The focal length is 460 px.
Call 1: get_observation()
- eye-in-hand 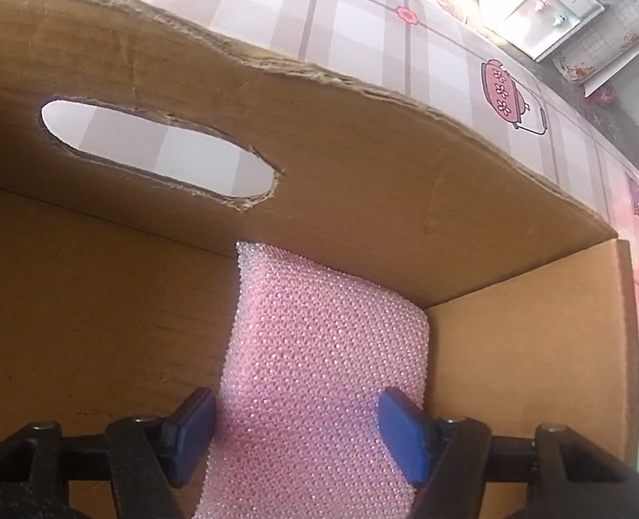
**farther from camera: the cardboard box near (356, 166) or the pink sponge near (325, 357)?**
the pink sponge

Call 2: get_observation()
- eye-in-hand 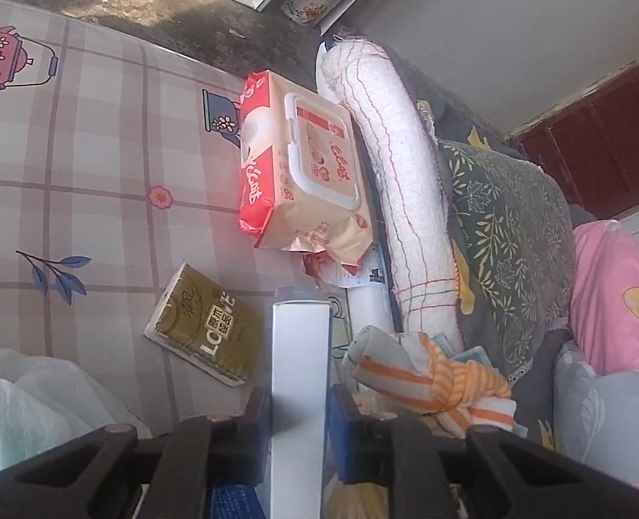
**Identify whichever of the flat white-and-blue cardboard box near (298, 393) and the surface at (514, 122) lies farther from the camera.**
the surface at (514, 122)

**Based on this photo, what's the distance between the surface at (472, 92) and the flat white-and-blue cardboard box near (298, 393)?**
roughly 256.4 centimeters

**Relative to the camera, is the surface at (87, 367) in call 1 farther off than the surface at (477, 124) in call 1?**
no

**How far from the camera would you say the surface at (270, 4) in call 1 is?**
roughly 26.2 centimeters

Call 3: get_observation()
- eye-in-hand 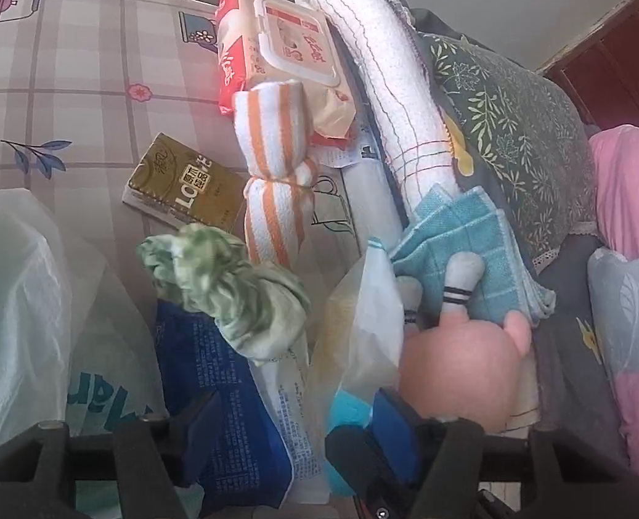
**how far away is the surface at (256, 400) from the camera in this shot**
roughly 22.5 centimeters

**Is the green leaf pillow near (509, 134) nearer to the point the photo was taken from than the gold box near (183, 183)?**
no

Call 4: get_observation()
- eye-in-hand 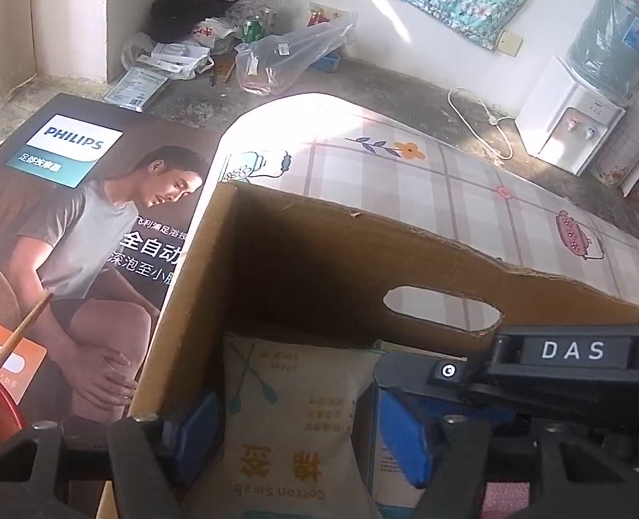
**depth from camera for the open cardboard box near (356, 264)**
roughly 25.0 centimeters

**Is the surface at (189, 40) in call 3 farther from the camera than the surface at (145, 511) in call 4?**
yes

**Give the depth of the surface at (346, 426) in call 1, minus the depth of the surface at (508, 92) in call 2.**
-222.1 centimeters

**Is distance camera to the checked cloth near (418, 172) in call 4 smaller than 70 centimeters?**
yes

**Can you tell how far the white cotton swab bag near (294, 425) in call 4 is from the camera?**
roughly 22.3 centimeters

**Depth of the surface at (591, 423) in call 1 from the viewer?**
roughly 11.3 centimeters

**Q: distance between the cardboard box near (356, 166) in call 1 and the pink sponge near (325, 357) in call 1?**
roughly 7.0 centimeters

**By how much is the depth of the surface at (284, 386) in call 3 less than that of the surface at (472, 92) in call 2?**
211.5 centimeters

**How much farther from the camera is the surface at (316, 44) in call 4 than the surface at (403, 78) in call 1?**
106.8 centimeters

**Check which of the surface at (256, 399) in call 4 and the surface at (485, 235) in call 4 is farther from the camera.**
the surface at (485, 235) in call 4

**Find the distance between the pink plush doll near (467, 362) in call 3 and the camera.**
roughly 26.9 centimeters

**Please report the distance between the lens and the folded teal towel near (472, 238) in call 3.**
roughly 30.0 centimeters

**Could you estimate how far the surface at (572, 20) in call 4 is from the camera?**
roughly 135.1 centimeters

